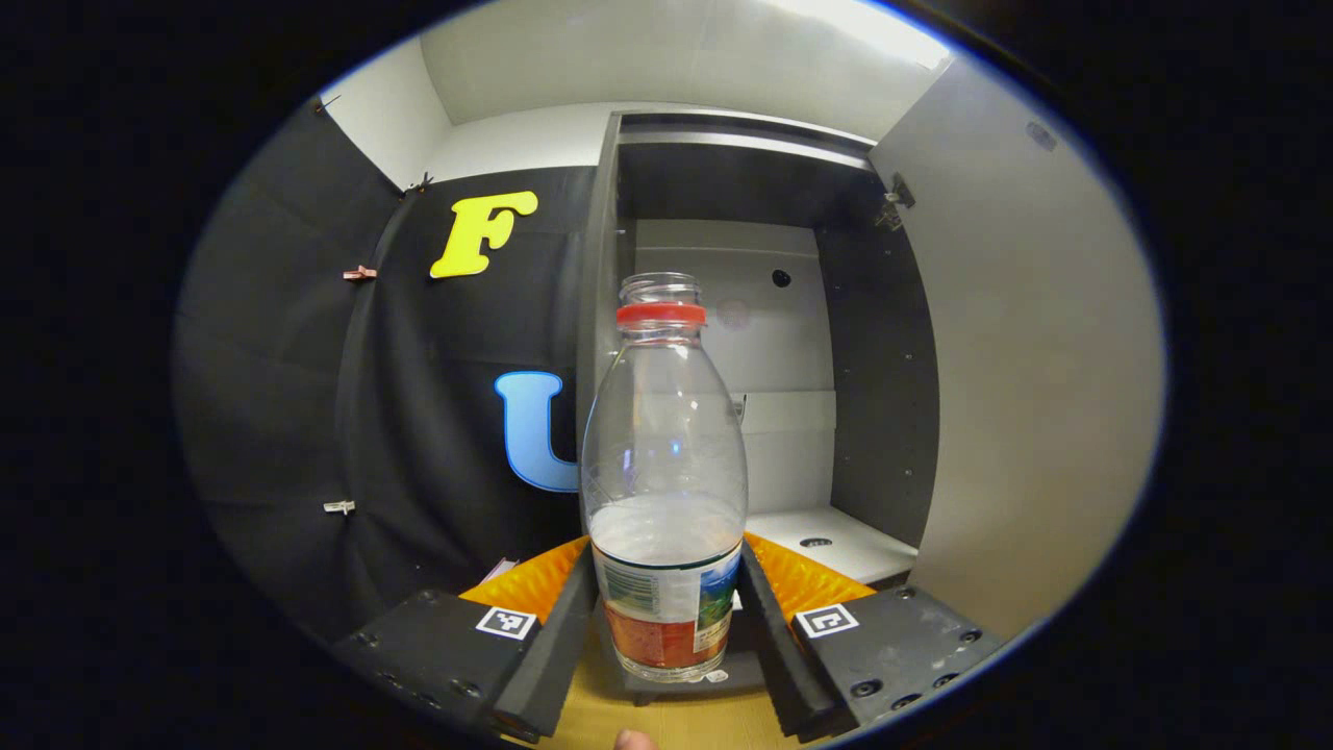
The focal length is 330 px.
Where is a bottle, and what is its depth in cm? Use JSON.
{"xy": [667, 490], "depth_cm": 9.5}
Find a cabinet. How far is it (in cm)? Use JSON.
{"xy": [750, 344], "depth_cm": 56.5}
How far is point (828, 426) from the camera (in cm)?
54.2
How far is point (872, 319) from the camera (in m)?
0.416
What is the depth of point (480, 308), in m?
0.704
